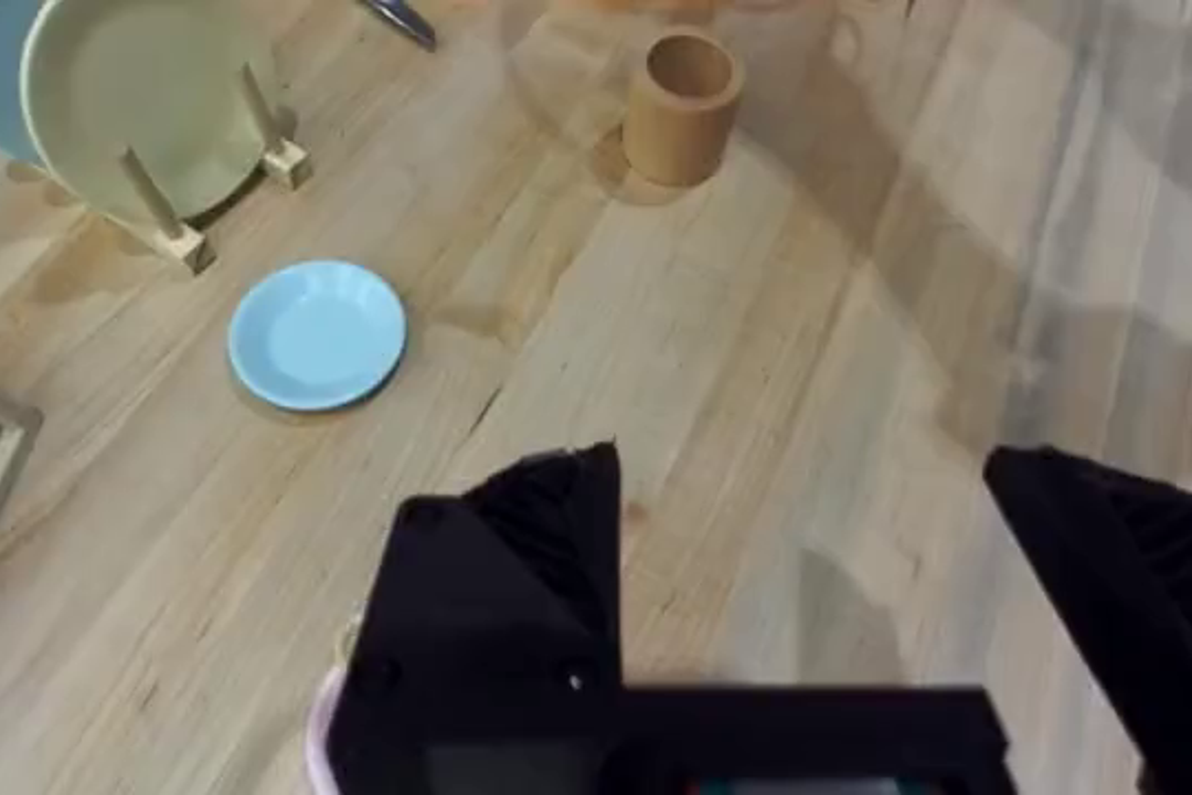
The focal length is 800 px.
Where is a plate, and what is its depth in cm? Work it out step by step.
Pixel: (316, 332)
Endpoints: (228, 335), (405, 335)
Size in the image = 405 − 228 = 177 px
True size ≈ 7.8 cm
Distance = focal length × true size ÷ size in the image = 800 × 7.8 ÷ 177 = 35.3 cm
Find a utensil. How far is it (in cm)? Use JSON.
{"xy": [411, 32], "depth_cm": 46.4}
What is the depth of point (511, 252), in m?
0.411
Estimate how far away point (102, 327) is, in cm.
37.0
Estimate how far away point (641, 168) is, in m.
0.437
